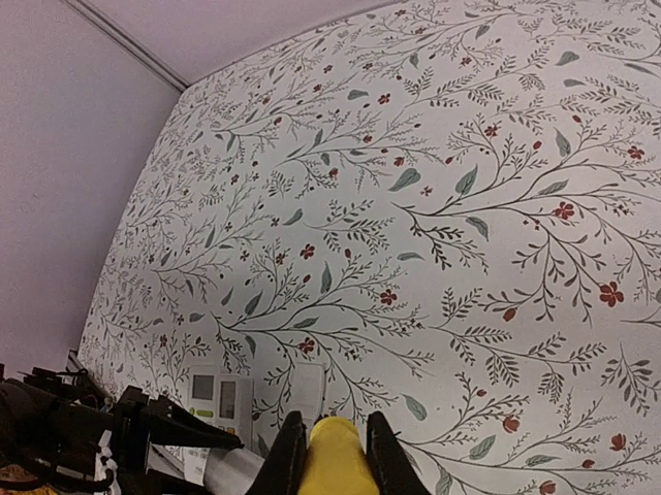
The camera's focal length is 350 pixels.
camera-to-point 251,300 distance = 37.5cm
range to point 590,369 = 18.5cm
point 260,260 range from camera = 39.1cm
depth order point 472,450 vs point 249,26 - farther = Point 249,26
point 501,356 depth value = 22.4cm
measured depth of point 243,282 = 39.4cm
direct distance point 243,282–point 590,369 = 35.0cm
